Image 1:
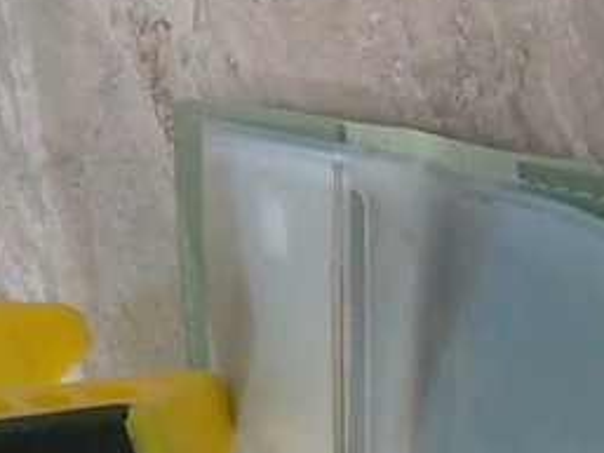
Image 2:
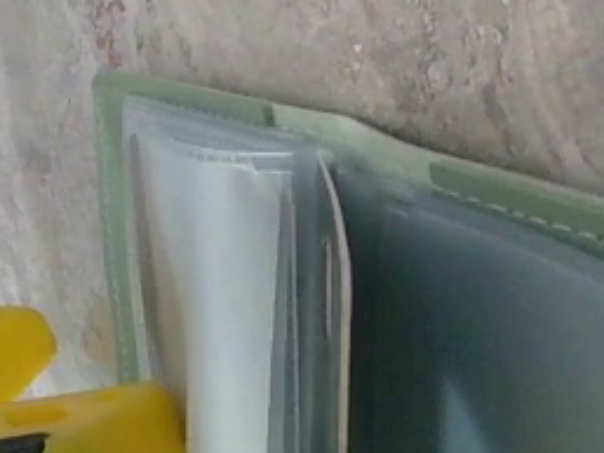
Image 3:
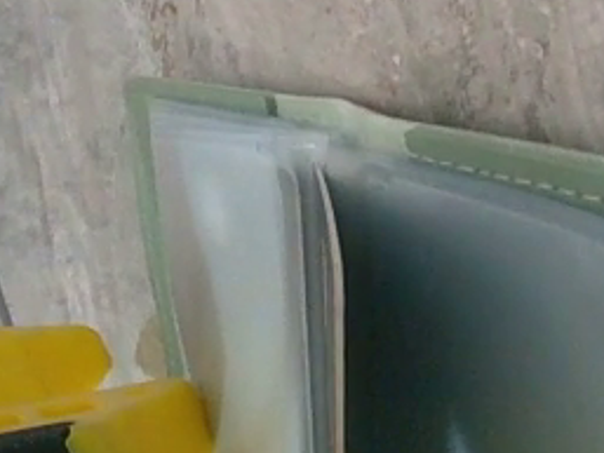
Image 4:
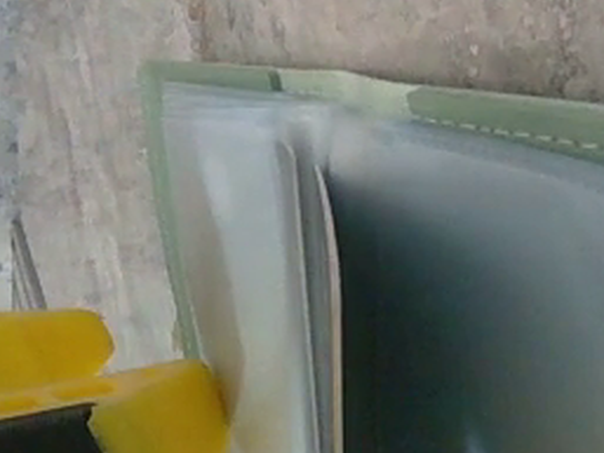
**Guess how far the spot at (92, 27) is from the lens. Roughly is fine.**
12 inches

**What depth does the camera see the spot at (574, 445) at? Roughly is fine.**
3 inches

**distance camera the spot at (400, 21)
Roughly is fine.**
5 inches

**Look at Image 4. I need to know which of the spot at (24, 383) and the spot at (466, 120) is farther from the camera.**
the spot at (24, 383)

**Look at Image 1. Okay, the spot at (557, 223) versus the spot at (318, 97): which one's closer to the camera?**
the spot at (557, 223)

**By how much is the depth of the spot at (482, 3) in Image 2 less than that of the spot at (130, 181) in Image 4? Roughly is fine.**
7 inches

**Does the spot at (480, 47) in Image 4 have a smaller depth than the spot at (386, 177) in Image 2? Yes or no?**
yes

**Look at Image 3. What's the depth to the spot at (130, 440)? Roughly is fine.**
6 inches

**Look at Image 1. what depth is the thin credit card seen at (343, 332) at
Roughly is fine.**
6 inches

